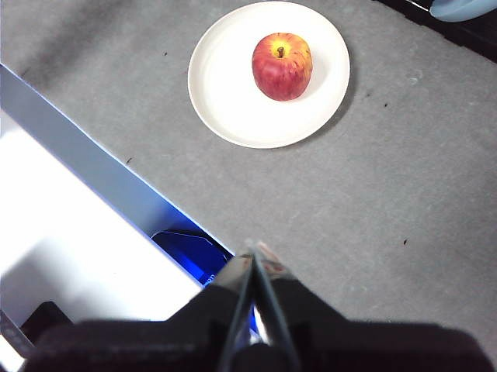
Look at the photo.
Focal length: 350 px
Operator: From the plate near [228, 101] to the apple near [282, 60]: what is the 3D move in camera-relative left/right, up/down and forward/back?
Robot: right by 6.4 centimeters, up by 2.8 centimeters, back by 7.1 centimeters
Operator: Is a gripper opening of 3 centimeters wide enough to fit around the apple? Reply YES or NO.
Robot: NO
